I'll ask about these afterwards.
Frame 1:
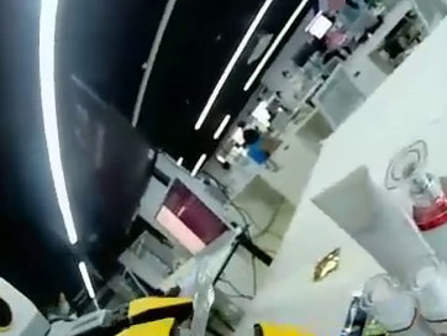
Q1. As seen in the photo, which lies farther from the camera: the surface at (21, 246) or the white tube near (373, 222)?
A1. The surface at (21, 246)

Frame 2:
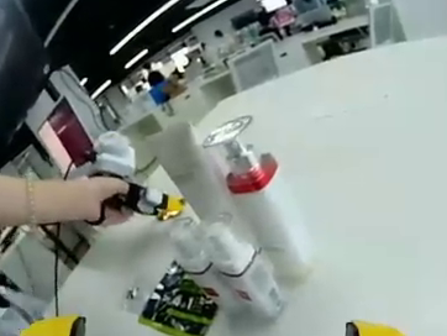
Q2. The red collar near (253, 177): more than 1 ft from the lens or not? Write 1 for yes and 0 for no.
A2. 0

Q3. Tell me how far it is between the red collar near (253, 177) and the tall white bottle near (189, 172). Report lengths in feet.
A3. 0.2 ft

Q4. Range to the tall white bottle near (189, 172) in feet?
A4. 0.7 ft

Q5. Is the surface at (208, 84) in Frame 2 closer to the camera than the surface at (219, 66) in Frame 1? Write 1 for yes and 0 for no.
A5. 1

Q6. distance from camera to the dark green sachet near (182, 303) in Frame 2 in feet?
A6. 0.9 ft

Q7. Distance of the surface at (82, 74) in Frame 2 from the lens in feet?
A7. 15.2 ft

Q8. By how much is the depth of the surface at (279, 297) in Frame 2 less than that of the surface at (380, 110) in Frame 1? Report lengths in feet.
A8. 1.8 ft

